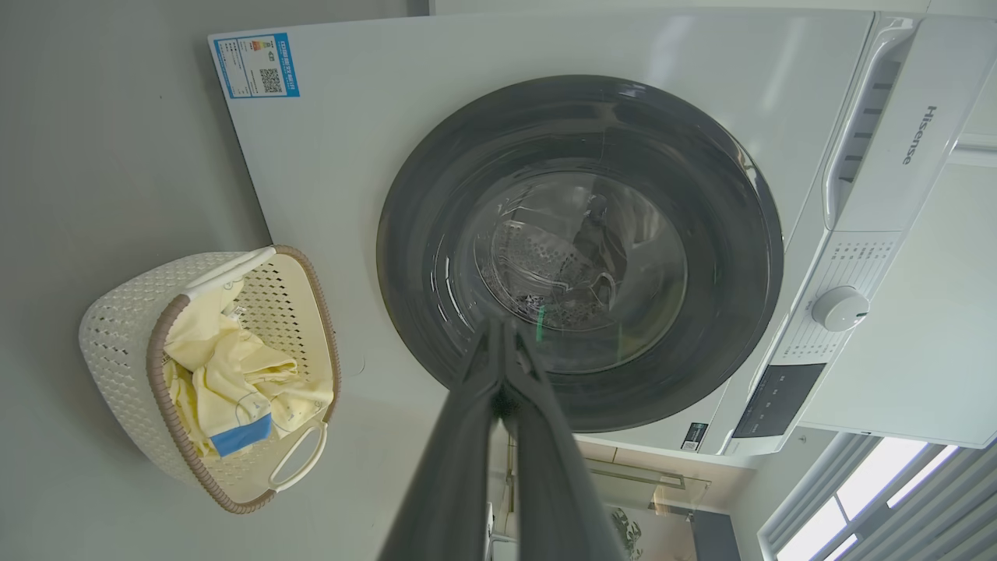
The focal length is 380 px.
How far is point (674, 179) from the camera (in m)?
0.396
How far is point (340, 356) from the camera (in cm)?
63.5
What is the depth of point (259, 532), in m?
0.673
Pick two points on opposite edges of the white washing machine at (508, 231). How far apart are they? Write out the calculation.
True size ≈ 76.7 cm
Edges: (270, 231), (906, 231)
Apparent size = 906 − 270 = 636 px
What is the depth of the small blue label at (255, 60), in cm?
39.3
